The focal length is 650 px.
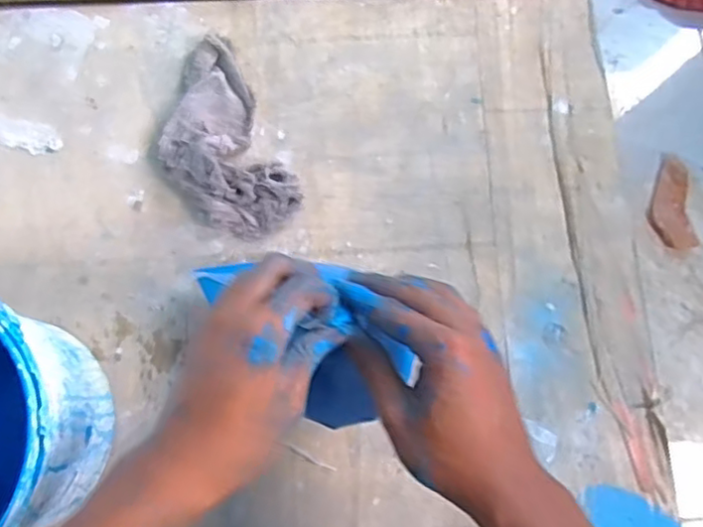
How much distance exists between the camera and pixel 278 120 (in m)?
0.585

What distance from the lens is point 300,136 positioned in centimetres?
58.5

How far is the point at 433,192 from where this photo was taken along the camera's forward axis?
594 mm

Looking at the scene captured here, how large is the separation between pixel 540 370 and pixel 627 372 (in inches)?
2.70

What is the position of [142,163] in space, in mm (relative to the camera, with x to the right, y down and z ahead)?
(-191, -91, 565)

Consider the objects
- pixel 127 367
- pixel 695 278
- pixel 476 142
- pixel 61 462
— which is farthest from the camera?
pixel 695 278

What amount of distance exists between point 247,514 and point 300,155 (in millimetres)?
306

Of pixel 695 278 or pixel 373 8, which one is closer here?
pixel 373 8

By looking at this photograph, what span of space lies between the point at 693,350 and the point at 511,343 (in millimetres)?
216

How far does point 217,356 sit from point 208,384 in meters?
0.016

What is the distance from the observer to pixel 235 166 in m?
0.549

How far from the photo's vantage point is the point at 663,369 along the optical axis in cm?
67.2

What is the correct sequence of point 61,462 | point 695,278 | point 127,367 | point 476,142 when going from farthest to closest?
point 695,278, point 476,142, point 127,367, point 61,462

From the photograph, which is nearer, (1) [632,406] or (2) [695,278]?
(1) [632,406]

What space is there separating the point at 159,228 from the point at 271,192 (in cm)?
10.7

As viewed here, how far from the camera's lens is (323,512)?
0.533 m

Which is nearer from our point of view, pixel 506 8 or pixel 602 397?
pixel 602 397

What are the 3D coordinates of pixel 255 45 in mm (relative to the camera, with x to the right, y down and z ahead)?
(-92, -207, 599)

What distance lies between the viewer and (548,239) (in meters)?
0.595

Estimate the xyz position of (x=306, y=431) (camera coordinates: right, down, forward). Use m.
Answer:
(-0.041, 0.137, 0.544)

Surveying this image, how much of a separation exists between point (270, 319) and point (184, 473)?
92 mm

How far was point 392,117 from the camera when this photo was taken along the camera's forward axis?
23.61 inches

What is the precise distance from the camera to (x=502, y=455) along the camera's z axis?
372 mm
